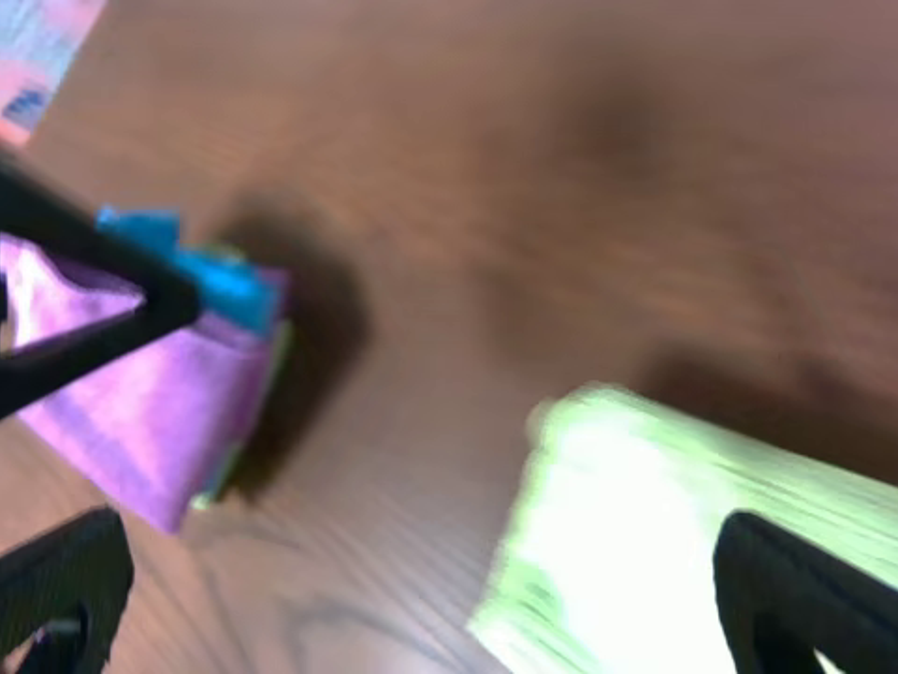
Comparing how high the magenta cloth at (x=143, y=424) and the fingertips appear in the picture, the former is higher.
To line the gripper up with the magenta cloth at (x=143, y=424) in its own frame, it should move 14 centimetres left and 10 centimetres down.
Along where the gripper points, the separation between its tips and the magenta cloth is 19 centimetres.
